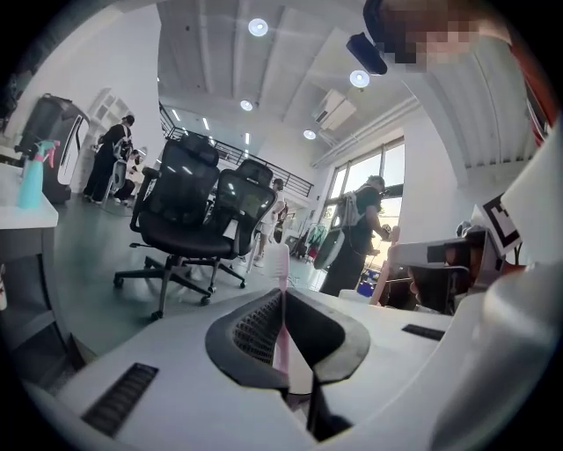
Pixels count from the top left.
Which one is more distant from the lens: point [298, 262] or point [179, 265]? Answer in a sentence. Point [298, 262] is further away.
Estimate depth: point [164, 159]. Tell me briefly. Looks like 2.3 ft.
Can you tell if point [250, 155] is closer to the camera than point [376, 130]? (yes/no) no
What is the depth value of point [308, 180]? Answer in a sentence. It's about 22.5 ft away.
